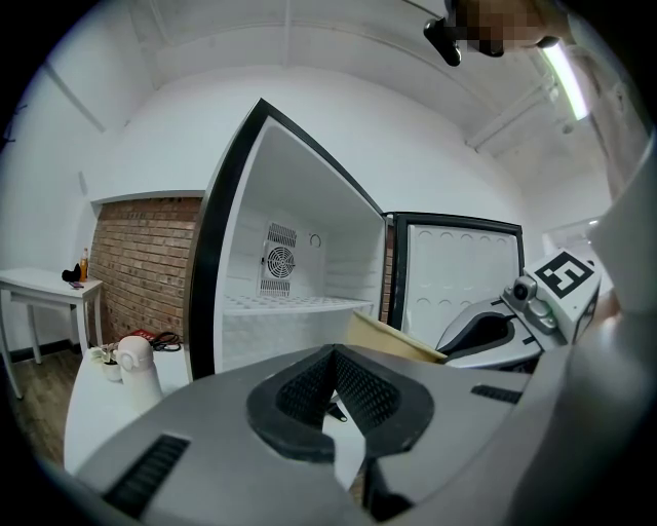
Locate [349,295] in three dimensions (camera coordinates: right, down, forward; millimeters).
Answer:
(59, 92, 449)

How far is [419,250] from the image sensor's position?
37.0cm

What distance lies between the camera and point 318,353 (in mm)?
98

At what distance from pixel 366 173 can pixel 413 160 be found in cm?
45.7

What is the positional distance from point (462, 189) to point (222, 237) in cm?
167.2

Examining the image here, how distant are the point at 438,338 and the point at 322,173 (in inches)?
18.16

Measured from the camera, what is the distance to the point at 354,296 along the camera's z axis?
0.437 m

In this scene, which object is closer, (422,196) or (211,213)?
(211,213)

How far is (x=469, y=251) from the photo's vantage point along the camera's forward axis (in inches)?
12.87

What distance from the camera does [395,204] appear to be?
2.877 feet

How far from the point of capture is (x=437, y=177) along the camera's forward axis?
98.4cm

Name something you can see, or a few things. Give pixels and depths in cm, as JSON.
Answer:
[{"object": "container", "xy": [396, 339], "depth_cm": 15.1}]

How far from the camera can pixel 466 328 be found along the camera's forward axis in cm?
12.5

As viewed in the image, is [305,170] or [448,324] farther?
[448,324]

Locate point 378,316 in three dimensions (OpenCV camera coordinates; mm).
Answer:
(129, 140, 389)

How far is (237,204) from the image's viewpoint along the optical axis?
0.130 m

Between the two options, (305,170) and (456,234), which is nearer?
(305,170)

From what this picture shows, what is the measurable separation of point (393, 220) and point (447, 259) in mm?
176
